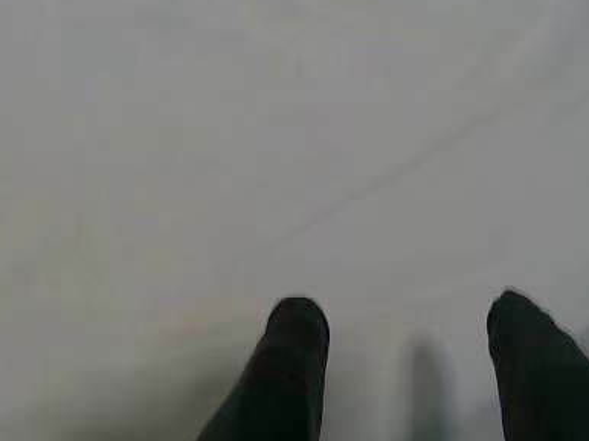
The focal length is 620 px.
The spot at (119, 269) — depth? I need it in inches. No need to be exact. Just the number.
7
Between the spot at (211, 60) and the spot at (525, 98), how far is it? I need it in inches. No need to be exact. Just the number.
4
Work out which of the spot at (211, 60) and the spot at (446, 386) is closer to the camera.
spot at (446, 386)
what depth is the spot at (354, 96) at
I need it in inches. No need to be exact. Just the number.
8
